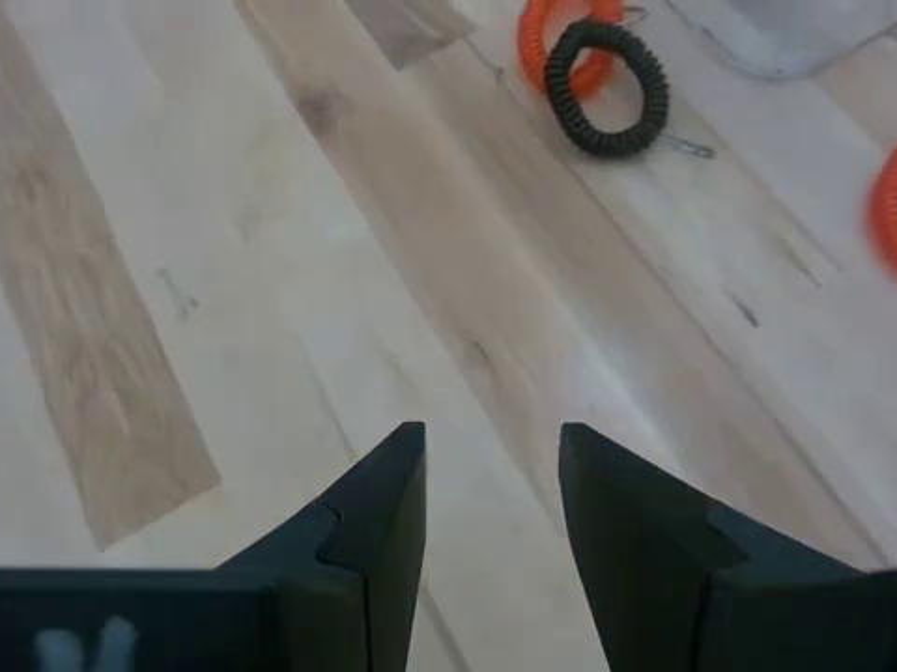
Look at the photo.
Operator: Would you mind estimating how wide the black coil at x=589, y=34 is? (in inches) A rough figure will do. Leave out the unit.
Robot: 2
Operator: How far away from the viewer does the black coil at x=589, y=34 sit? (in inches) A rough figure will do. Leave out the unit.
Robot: 9
